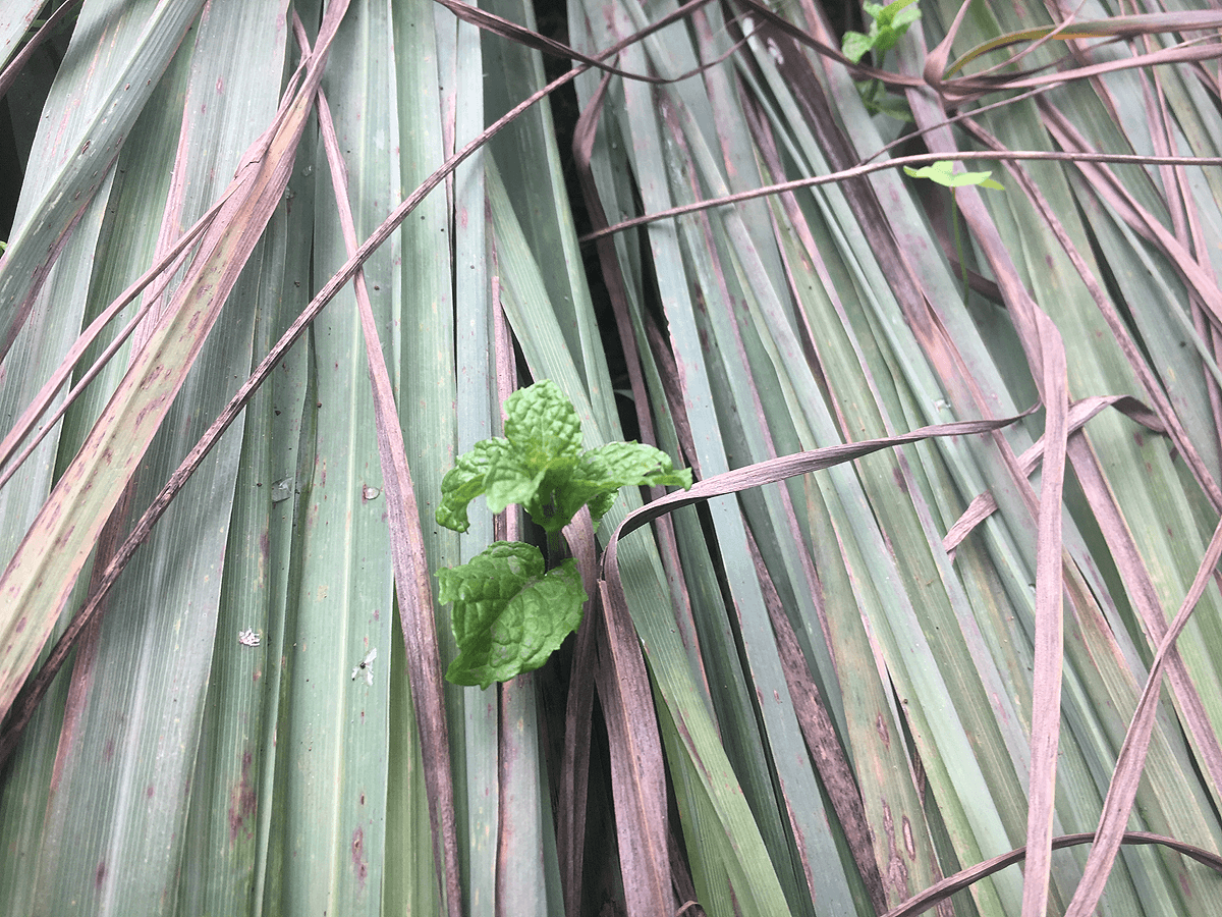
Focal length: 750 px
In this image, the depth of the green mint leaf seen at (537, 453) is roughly 19.6 cm.
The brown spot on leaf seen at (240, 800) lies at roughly 19.0 cm from the camera.
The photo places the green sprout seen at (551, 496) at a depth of 21.1 cm.
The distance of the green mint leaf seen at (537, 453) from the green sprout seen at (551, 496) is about 1.9 cm.
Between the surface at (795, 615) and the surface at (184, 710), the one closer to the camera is the surface at (184, 710).
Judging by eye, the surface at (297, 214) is 25.1 cm from the camera.
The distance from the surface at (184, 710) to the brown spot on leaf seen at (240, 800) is 2.7 cm.
